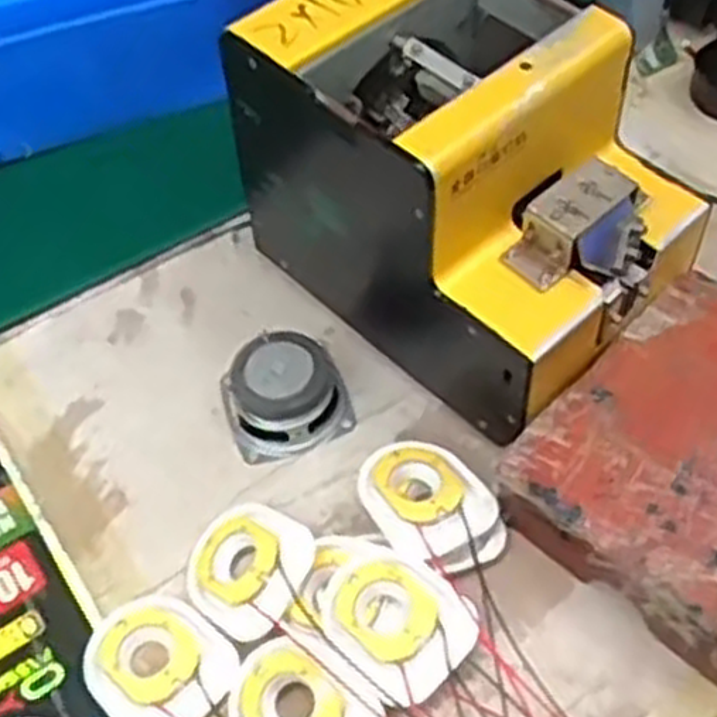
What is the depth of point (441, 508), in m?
0.427
